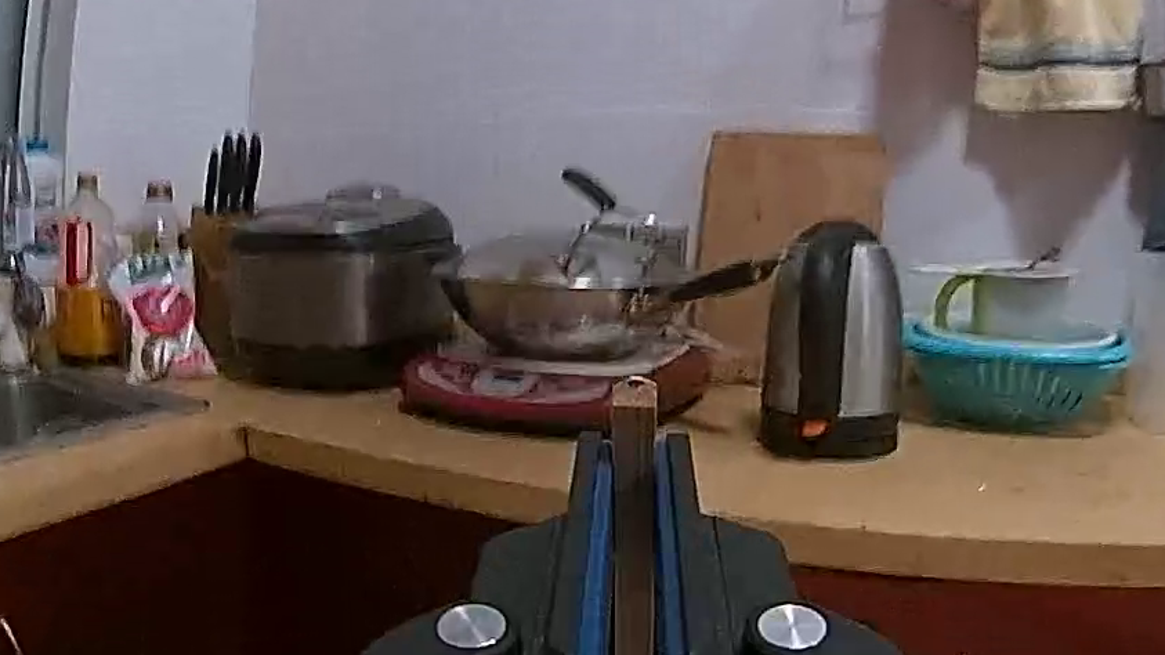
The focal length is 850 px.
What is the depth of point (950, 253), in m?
1.157
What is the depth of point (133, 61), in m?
1.293
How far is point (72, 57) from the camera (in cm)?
116.7
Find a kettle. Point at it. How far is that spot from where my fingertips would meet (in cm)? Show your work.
Where the fingertips would meet: at (634, 472), depth ≈ 13.1 cm
Kettle: at (829, 397), depth ≈ 80.4 cm
Ahead = object depth − fingertip depth = 80.4 − 13.1 = 67.3 cm
Right of the fingertips ≈ 18.8 cm
Down from the fingertips ≈ 10.7 cm
Total distance = √(ahead² + right² + down²) = √(67.3² + 18.8² + 10.7²) = 70.7 cm
